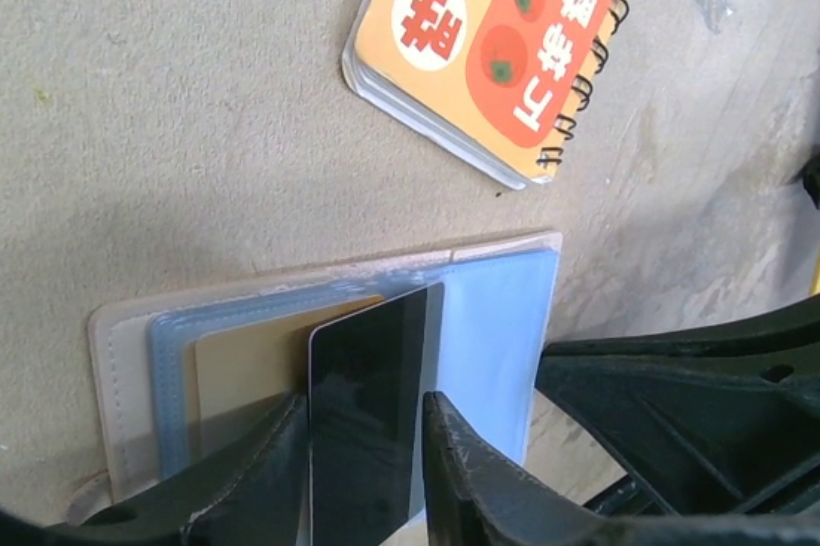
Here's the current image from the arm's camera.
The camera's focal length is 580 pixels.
viewer distance to the black card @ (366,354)	16.1 cm.
